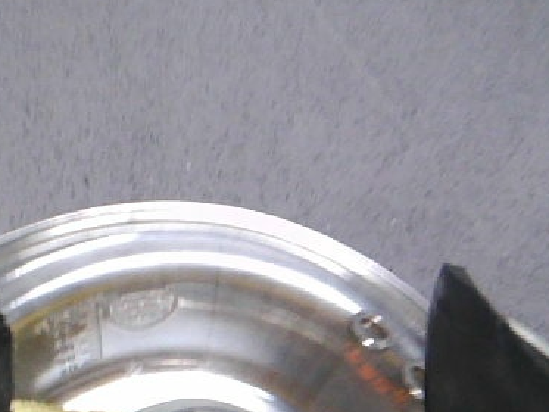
1. The surface at (143, 141) is it farther from camera than the surface at (476, 408)? Return a boolean.
true
2. what is distance of the surface at (77, 136) to the camera
I need it in inches. Digits only.
18.2
3. Let me know the depth of the surface at (489, 227). I need it in inches. Digits only.
18.6
